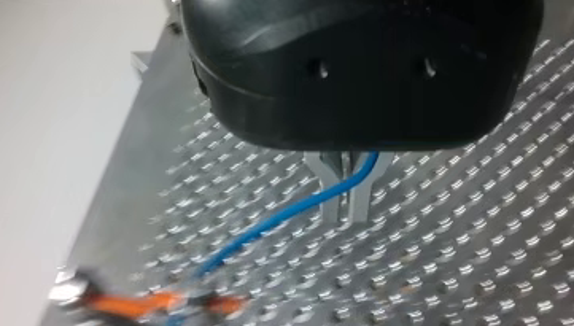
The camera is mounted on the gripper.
What distance is the point at (215, 274) from the camera at?
1. 6.8 centimeters
2. 14.0 centimeters
3. 3.3 centimeters
4. 29.0 centimeters
-> 4.
How much is the distance from the point at (522, 234) to the point at (228, 210)?
1. 33.9 centimeters
2. 18.3 centimeters
-> 2.
Tell me the distance from the camera to the point at (406, 197).
1. 44.3 centimeters
2. 31.0 centimeters
-> 2.
Along the viewing direction, how far away is the point at (226, 244)?
1. 21.4 centimeters
2. 30.1 centimeters
-> 2.
